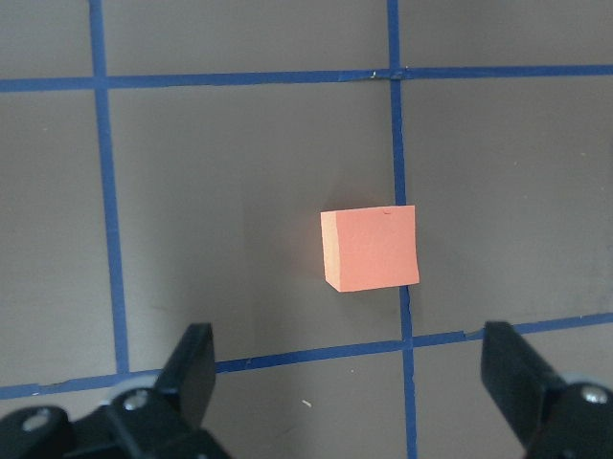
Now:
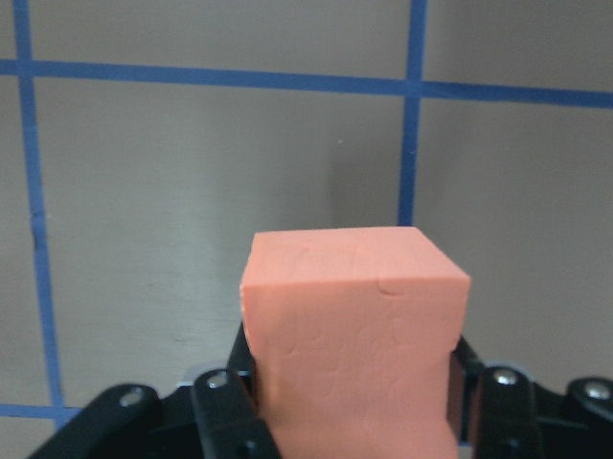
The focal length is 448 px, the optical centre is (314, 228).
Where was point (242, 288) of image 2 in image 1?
moved
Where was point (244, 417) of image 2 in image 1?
on the gripper
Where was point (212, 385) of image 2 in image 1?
on the gripper
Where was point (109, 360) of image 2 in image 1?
out of view
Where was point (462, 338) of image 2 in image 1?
on the gripper
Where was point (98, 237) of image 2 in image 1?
out of view
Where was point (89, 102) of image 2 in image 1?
out of view
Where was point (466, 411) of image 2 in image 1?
on the gripper
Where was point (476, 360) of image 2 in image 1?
on the gripper
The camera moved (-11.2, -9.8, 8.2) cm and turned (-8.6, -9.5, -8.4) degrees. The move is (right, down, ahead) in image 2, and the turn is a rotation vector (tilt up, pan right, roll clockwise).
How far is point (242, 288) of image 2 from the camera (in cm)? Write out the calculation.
In image 1: it moved, so can't triangulate
Depth ≈ 12.3 cm
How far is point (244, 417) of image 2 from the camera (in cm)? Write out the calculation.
In image 1: it moves with the camera, so can't triangulate
Depth ≈ 8.9 cm
